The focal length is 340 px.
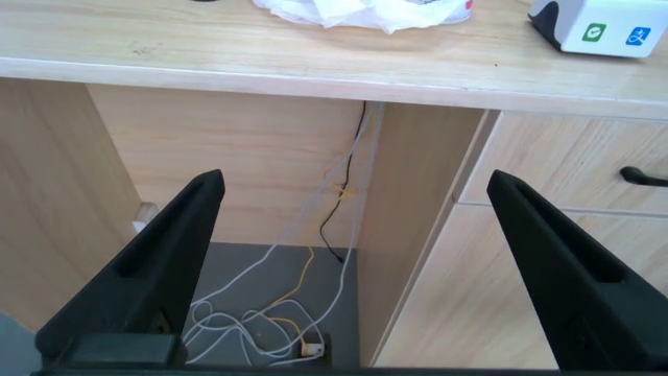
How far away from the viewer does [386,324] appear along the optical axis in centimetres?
73.0

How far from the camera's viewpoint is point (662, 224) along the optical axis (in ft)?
1.58

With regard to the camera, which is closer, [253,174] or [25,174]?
[25,174]

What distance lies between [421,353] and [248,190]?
0.68m

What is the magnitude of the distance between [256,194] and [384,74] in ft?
2.79

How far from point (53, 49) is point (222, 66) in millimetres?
167

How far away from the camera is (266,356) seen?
1058 mm

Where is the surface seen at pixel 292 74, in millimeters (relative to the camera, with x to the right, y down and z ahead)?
(-35, -115, 321)

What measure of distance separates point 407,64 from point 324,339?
95.5cm

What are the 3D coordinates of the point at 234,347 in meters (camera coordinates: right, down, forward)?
(-0.298, 0.465, 1.069)

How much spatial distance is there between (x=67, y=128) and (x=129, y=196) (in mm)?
309

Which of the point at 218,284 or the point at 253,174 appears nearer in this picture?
the point at 253,174

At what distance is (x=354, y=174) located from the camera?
102.0 cm

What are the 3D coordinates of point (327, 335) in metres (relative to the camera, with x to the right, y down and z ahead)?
(-0.010, 0.442, 1.099)

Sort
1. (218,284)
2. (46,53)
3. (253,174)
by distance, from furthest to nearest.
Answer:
(218,284)
(253,174)
(46,53)

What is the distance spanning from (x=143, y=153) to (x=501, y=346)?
105.7 centimetres

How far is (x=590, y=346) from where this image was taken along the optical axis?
81 mm

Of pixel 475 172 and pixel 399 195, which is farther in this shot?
pixel 399 195

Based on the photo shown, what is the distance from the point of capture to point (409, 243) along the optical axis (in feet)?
1.93

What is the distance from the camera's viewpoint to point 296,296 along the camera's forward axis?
3.838ft

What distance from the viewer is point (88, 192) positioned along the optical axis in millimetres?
893

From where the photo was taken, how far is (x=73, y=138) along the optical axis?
835mm

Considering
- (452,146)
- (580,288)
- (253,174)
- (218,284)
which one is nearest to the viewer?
(580,288)
